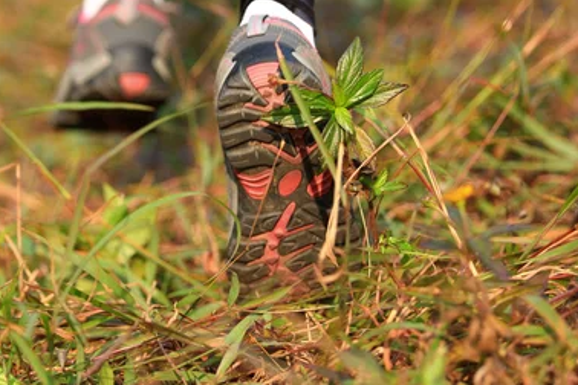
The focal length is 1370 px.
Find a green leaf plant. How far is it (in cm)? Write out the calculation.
Pixel: (344, 113)
Endpoints: (337, 64), (373, 199)
Apparent span = √((373 − 337)² + (199 − 64)²) = 140 px
Actual span ≈ 10.7 cm
Depth = focal length × actual span ÷ apparent span = 1370 × 10.7 ÷ 140 = 104.7 cm
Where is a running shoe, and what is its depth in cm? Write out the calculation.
Pixel: (274, 161)
Endpoints: (259, 17), (286, 283)
Apparent span = √((286 − 259)² + (283 − 17)²) = 267 px
Actual span ≈ 21.3 cm
Depth = focal length × actual span ÷ apparent span = 1370 × 21.3 ÷ 267 = 109.3 cm
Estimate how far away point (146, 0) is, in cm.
134.5
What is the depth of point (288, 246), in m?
1.10
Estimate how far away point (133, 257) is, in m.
1.27
